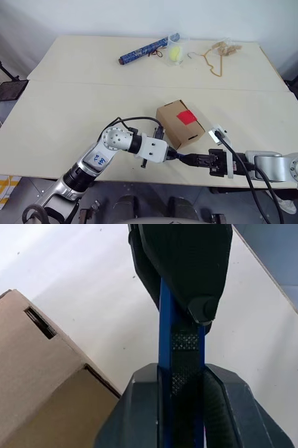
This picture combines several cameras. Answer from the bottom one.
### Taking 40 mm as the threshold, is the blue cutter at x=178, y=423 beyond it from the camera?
Yes

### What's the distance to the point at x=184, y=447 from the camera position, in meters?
0.090 m

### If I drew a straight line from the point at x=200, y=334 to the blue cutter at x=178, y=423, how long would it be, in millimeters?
29 mm

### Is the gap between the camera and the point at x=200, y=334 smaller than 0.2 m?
Yes

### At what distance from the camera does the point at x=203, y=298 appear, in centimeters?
9.5 cm

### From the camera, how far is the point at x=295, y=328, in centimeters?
20.0 cm

